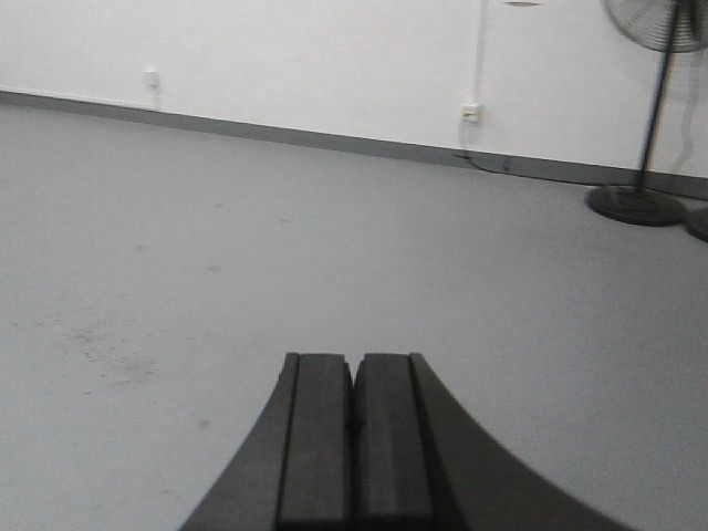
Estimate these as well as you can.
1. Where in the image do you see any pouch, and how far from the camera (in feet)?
not in this picture
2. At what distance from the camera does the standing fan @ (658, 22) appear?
about 7.6 feet
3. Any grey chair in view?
no
